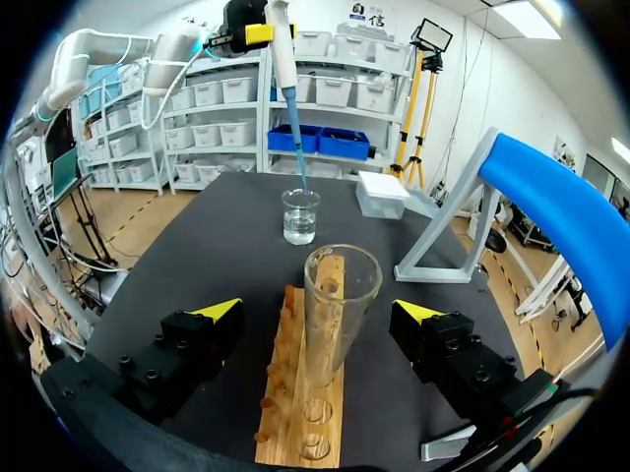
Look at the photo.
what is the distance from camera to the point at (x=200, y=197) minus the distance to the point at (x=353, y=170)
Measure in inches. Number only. -65.3
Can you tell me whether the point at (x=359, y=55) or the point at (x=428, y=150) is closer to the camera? point at (x=359, y=55)
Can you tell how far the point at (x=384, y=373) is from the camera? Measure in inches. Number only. 7.6
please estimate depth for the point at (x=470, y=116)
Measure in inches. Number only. 67.4
